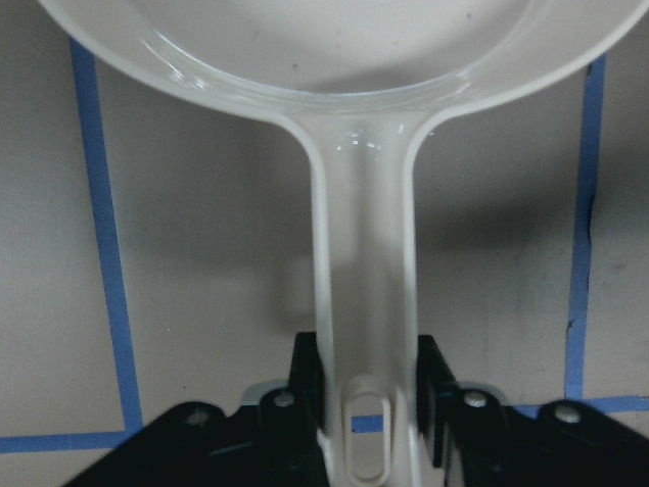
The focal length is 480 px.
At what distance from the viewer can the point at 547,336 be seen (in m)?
0.252

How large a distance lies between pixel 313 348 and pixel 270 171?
112mm

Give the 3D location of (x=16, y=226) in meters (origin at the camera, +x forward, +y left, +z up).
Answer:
(0.232, 0.148, 0.008)

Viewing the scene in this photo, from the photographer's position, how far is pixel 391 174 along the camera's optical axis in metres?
0.151

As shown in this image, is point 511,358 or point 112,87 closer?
point 112,87

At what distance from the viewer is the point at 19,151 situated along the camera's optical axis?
225 mm

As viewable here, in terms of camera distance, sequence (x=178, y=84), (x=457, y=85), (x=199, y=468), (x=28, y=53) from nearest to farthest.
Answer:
1. (x=199, y=468)
2. (x=178, y=84)
3. (x=457, y=85)
4. (x=28, y=53)

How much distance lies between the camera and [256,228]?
23.5cm

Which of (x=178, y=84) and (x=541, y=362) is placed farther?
(x=541, y=362)

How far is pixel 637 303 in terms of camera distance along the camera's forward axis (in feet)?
0.820

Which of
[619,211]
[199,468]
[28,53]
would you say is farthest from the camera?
[619,211]

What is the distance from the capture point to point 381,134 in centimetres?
15.2

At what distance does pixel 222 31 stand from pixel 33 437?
22.8 centimetres

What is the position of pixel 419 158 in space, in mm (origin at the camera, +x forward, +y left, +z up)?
(231, -46, 41)

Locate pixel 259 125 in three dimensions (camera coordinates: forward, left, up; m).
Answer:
(0.226, 0.031, 0.056)

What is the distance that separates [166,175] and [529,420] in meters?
0.186

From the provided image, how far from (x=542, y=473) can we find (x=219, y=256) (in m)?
0.186

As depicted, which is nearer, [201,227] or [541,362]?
[201,227]

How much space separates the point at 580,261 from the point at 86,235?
24.8 centimetres

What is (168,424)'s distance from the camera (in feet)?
0.333

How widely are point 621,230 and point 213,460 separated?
23.1cm

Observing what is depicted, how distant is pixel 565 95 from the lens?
0.227 m

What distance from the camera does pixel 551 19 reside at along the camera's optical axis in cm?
18.0
